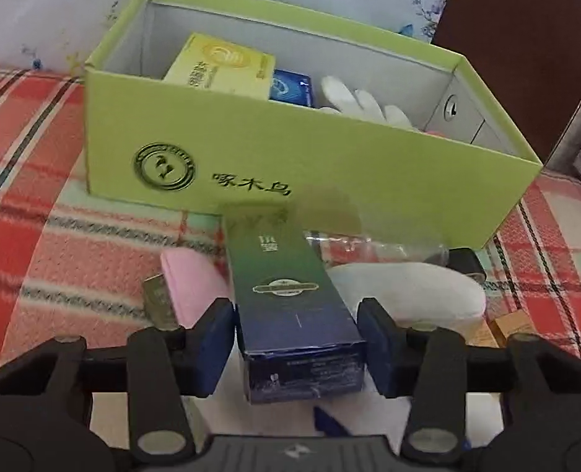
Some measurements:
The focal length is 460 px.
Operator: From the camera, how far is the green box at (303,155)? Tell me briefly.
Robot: From the viewpoint of this photo, the green box at (303,155) is 9.6 inches away.
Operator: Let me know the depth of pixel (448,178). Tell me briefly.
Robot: From the viewpoint of this photo, pixel (448,178) is 10.2 inches away.
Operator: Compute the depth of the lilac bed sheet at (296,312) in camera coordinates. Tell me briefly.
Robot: I can't tell, because I don't see any lilac bed sheet.
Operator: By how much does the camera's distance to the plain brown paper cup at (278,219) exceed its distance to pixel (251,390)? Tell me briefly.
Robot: I don't see the plain brown paper cup anywhere in the frame.
